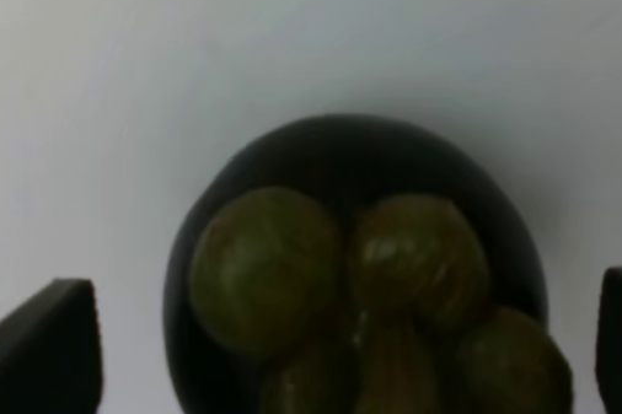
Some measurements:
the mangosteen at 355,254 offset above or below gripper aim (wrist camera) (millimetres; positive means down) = -18
